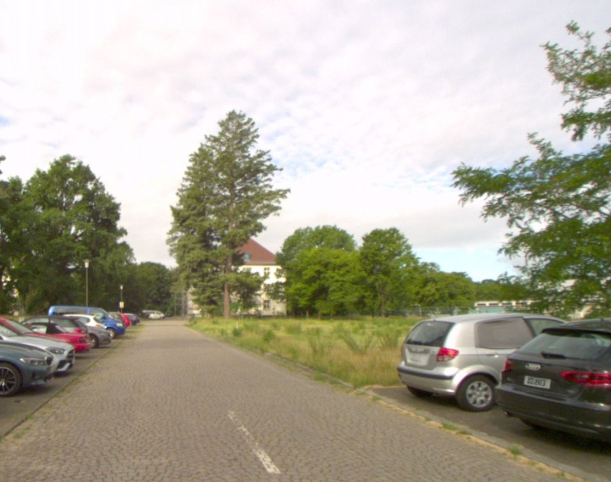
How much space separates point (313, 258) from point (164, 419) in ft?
231

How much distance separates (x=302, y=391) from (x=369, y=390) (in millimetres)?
1358

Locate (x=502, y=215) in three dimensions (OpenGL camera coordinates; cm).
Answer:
(400, 44, -1288)

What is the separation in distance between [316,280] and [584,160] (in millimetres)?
65192

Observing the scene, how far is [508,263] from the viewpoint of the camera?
36.0 ft

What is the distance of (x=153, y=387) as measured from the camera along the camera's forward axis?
1023 cm

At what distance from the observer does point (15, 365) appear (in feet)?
25.8

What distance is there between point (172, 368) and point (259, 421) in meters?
7.06

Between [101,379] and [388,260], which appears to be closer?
[101,379]

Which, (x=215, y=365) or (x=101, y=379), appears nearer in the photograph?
(x=101, y=379)

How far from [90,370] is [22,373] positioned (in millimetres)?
5551

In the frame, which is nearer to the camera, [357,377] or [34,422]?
[34,422]

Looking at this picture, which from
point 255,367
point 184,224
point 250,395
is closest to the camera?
point 250,395

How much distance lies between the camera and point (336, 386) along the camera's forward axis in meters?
11.5

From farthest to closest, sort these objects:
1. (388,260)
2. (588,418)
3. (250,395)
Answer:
(388,260), (250,395), (588,418)

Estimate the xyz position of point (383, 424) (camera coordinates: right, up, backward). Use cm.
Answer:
(109, -279, -791)

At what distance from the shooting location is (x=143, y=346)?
21764 millimetres

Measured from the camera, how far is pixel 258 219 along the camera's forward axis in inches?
2984

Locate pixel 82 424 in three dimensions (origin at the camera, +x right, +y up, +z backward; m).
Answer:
(-3.24, -2.66, -6.54)

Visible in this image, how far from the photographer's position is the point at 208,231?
69982 mm

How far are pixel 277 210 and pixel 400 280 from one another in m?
20.7

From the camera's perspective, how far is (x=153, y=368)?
13500 millimetres

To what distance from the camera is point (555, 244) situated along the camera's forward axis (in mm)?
11358
